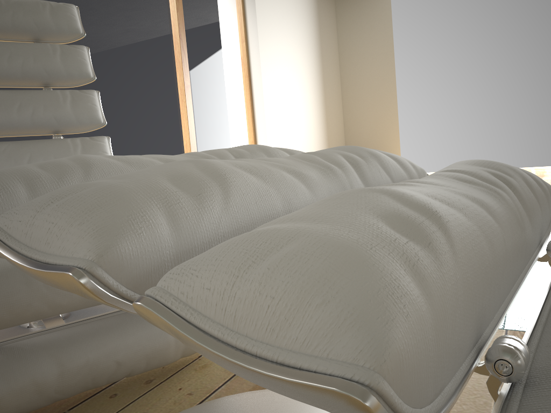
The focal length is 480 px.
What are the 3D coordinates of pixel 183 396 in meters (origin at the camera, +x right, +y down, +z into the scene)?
(-0.17, 0.37, 0.86)

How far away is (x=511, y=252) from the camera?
14.0 inches

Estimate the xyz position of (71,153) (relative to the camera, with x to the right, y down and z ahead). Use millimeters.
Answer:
(-586, -111, 1370)

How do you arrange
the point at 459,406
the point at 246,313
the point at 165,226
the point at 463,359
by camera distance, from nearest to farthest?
the point at 246,313 → the point at 463,359 → the point at 165,226 → the point at 459,406

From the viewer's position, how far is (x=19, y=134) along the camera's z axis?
139 centimetres

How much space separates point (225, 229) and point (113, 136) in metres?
3.02

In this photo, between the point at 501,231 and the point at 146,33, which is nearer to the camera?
the point at 501,231

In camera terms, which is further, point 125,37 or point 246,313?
point 125,37

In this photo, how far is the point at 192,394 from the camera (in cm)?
87

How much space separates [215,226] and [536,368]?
0.21 meters

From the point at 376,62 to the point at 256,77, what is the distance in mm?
2201

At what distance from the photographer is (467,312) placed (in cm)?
25

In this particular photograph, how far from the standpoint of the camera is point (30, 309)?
759mm

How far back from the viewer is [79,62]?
1.49 meters

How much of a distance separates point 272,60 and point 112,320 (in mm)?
4176

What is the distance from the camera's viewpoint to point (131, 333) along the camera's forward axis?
89 centimetres

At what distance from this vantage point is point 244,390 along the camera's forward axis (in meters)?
0.86

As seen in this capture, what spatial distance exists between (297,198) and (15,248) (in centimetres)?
22

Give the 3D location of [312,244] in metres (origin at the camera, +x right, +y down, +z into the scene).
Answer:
(0.02, 0.02, 0.21)

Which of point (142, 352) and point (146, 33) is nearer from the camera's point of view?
point (142, 352)

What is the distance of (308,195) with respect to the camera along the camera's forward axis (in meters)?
0.43

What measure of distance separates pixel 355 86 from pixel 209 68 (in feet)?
9.03

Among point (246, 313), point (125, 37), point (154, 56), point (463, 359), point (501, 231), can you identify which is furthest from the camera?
point (154, 56)
